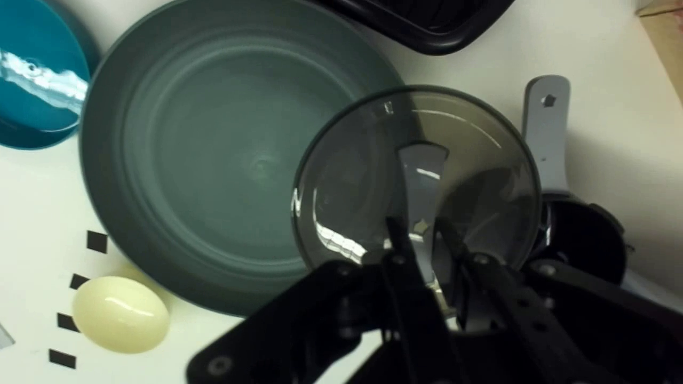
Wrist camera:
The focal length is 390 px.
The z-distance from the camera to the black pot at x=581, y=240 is 249 mm.
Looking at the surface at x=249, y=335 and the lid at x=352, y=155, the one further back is the lid at x=352, y=155.
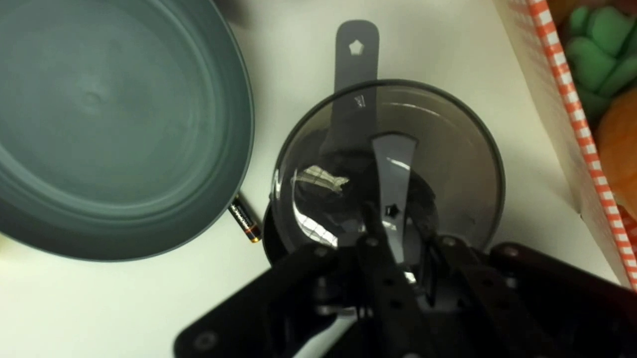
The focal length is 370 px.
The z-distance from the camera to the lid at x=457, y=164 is 175 mm.
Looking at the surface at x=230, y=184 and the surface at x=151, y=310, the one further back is the surface at x=151, y=310.
